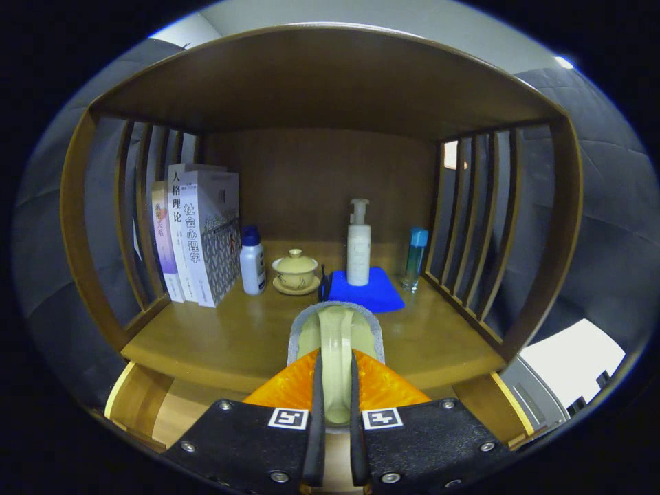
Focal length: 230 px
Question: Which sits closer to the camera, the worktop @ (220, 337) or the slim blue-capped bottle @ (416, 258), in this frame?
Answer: I'd say the worktop.

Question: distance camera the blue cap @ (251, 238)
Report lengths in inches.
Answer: It's 14in away.

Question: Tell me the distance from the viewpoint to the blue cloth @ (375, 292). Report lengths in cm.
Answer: Somewhere near 38cm.

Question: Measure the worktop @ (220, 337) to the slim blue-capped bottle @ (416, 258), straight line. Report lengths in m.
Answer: 0.37m

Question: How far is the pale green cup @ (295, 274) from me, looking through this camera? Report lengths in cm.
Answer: The pale green cup @ (295, 274) sits about 37cm away.

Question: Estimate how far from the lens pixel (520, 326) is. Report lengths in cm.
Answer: Estimated at 19cm.

